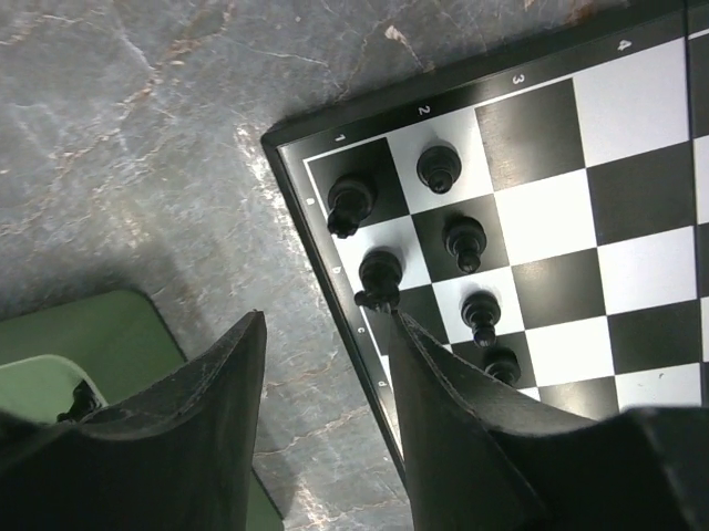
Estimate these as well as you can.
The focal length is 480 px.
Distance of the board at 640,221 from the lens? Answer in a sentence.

In this image, the depth of the board at 640,221 is roughly 17.6 cm.

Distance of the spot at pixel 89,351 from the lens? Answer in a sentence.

In this image, the depth of the spot at pixel 89,351 is roughly 19.8 cm.

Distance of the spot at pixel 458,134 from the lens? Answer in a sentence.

In this image, the depth of the spot at pixel 458,134 is roughly 17.0 cm.

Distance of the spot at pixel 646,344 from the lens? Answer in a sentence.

In this image, the depth of the spot at pixel 646,344 is roughly 19.9 cm.

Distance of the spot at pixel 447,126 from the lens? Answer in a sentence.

In this image, the depth of the spot at pixel 447,126 is roughly 16.9 cm.

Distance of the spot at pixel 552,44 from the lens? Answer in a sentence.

In this image, the depth of the spot at pixel 552,44 is roughly 15.7 cm.

